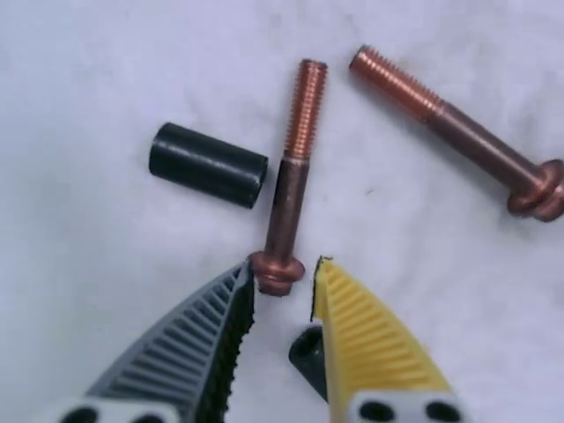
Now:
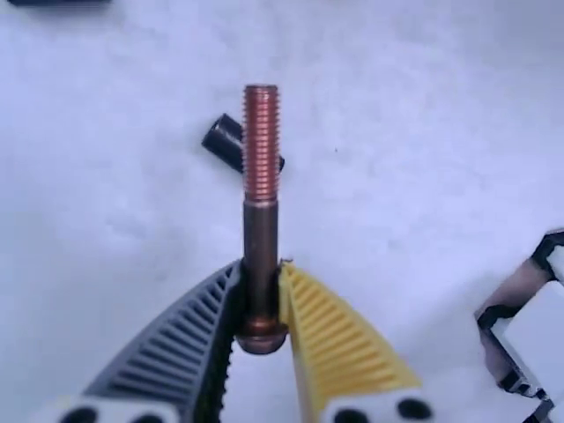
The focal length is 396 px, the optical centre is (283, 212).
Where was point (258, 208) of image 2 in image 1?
moved
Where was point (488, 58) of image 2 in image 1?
out of view
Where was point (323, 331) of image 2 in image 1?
moved
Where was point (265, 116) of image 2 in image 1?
moved
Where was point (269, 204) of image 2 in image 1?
moved
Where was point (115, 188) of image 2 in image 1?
hidden
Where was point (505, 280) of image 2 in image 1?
out of view
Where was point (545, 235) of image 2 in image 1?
out of view
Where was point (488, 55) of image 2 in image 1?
out of view
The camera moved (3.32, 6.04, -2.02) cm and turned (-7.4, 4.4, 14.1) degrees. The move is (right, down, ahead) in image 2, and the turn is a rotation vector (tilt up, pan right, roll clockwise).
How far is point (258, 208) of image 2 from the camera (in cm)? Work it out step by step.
Match in image 1: it moved, so can't triangulate
Depth by eye ≈ 10.7 cm
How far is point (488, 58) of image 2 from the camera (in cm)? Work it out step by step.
Match in image 1: out of view, so can't triangulate
Depth by eye ≈ 17.8 cm
